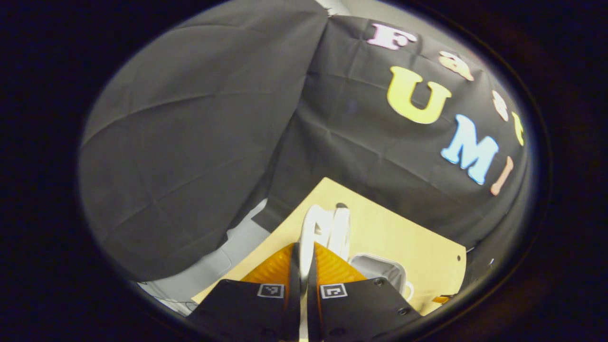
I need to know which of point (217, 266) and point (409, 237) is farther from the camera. It's point (217, 266).
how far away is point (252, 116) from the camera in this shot Its depth is about 28.4 inches.
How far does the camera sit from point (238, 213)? 41.5 inches or so.
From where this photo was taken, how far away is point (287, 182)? About 47.7 inches.
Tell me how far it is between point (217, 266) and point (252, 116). Straight line: 50.5 inches.
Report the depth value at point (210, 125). 21.0 inches or so.
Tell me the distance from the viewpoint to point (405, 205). That's 31.4 inches.
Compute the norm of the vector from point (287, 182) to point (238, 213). Best guess: 18.8 inches.
